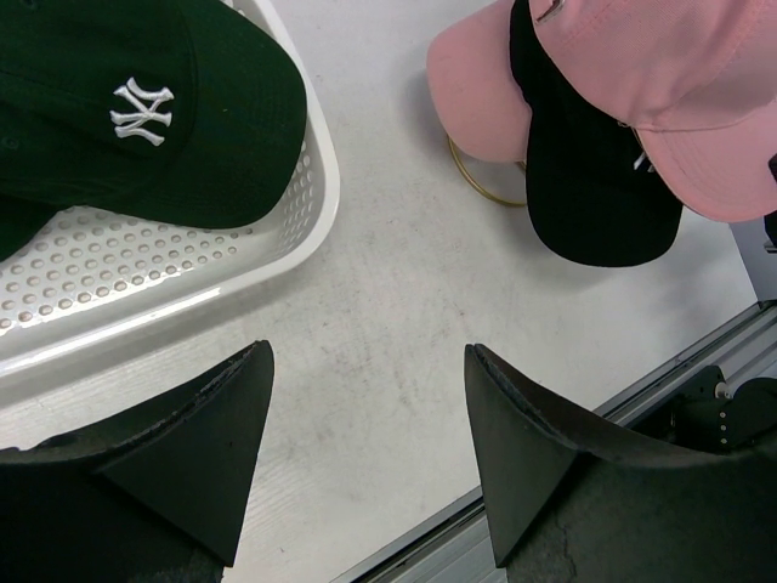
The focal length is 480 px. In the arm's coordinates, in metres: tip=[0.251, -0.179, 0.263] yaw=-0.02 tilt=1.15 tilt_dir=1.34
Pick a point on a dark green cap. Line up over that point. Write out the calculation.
Dark green cap: at (154, 109)
Spot straight below the gripper: (249, 380)
Gap right in the image ≈ -0.080 m
Gap up in the image ≈ 0.143 m
Image right, in the arm's axes = (cos(yaw), sin(yaw)) = (cos(-0.02), sin(-0.02)) = (1.000, -0.020)
Image up, in the arm's axes = (-sin(yaw), cos(yaw)) = (0.020, 1.000)
Move = gap right × image right + gap up × image up = -0.080 × (1.000, -0.020) + 0.143 × (0.020, 1.000) = (-0.077, 0.145) m
Target = tip + move = (0.251, -0.179) + (-0.077, 0.145) = (0.174, -0.034) m
Length of the move = √((-0.077)² + 0.145²) = 0.164 m
Lined up before the move (within 0.02 m)? 0.164 ≥ 0.02, so no
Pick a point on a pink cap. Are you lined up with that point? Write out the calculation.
Pink cap: at (483, 112)
Spot straight below the gripper: (249, 380)
Gap right in the image ≈ 0.163 m
Gap up in the image ≈ 0.223 m
Image right, in the arm's axes = (cos(yaw), sin(yaw)) = (cos(-0.02), sin(-0.02)) = (1.000, -0.020)
Image up, in the arm's axes = (-sin(yaw), cos(yaw)) = (0.020, 1.000)
Move = gap right × image right + gap up × image up = 0.163 × (1.000, -0.020) + 0.223 × (0.020, 1.000) = (0.167, 0.220) m
Target = tip + move = (0.251, -0.179) + (0.167, 0.220) = (0.418, 0.041) m
Length of the move = √(0.167² + 0.220²) = 0.276 m
Lined up (within 0.02 m)? 0.276 ≥ 0.02, so no
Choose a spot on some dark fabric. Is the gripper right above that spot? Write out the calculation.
Dark fabric: at (602, 213)
Spot straight below the gripper: (249, 380)
Gap right in the image ≈ 0.266 m
Gap up in the image ≈ 0.144 m
Image right, in the arm's axes = (cos(yaw), sin(yaw)) = (cos(-0.02), sin(-0.02)) = (1.000, -0.020)
Image up, in the arm's axes = (-sin(yaw), cos(yaw)) = (0.020, 1.000)
Move = gap right × image right + gap up × image up = 0.266 × (1.000, -0.020) + 0.144 × (0.020, 1.000) = (0.269, 0.139) m
Target = tip + move = (0.251, -0.179) + (0.269, 0.139) = (0.520, -0.040) m
Length of the move = √(0.269² + 0.139²) = 0.303 m
Lined up (within 0.02 m)? 0.303 ≥ 0.02, so no
